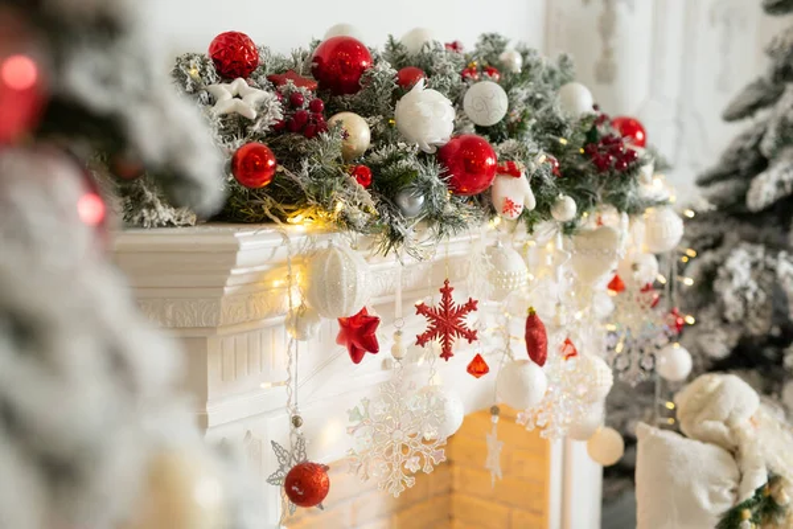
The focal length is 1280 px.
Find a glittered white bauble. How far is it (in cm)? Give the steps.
Pixel: (337, 282)
Opposite edges: (336, 318), (339, 245)
Size in pixels = √((339 − 336)² + (318 − 245)²) = 73 px
Real size ≈ 10.1 cm
Depth = focal length × real size ÷ size in pixels = 1280 × 10.1 ÷ 73 = 177.1 cm
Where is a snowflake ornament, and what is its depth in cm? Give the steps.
Pixel: (395, 437)
Opposite edges: (378, 487), (413, 392)
Size in pixels = √((413 − 378)² + (487 − 392)²) = 101 px
Real size ≈ 15.9 cm
Depth = focal length × real size ÷ size in pixels = 1280 × 15.9 ÷ 101 = 201.5 cm
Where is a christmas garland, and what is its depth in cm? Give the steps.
Pixel: (403, 139)
Opposite edges: (122, 179), (649, 155)
Size in pixels = √((649 − 122)² + (179 − 155)²) = 528 px
Real size ≈ 80.5 cm
Depth = focal length × real size ÷ size in pixels = 1280 × 80.5 ÷ 528 = 195.2 cm
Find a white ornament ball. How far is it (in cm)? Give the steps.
Pixel: (424, 118)
Opposite edges: (411, 89), (440, 146)
Size in pixels = √((440 − 411)² + (146 − 89)²) = 64 px
Real size ≈ 9.6 cm
Depth = focal length × real size ÷ size in pixels = 1280 × 9.6 ÷ 64 = 192.0 cm
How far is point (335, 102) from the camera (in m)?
2.009
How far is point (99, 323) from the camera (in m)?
1.087
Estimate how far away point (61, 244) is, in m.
1.084
